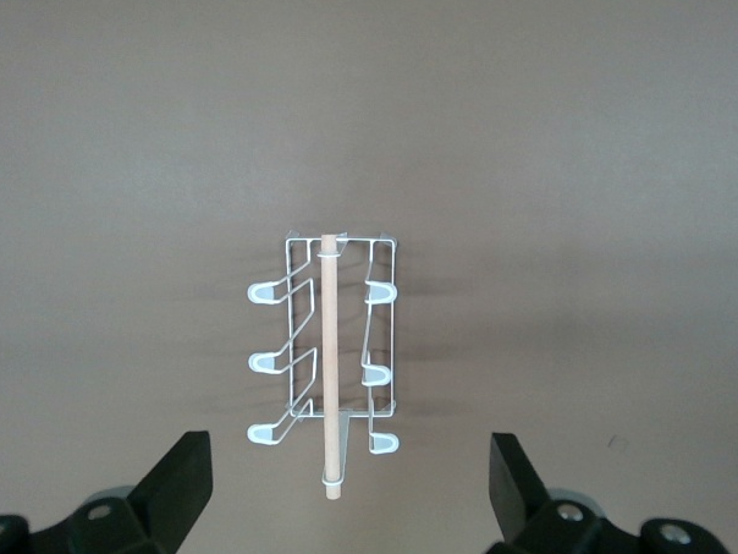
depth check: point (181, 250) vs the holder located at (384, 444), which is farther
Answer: Point (181, 250) lies farther out.
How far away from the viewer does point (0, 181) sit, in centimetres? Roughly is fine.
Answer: I'd say 59 cm.
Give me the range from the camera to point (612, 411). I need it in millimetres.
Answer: Approximately 620 mm.
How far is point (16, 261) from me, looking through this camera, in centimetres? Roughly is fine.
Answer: 60 cm from the camera.
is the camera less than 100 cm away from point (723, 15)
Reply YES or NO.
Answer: YES
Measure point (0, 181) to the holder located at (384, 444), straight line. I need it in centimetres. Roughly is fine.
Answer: 56 cm
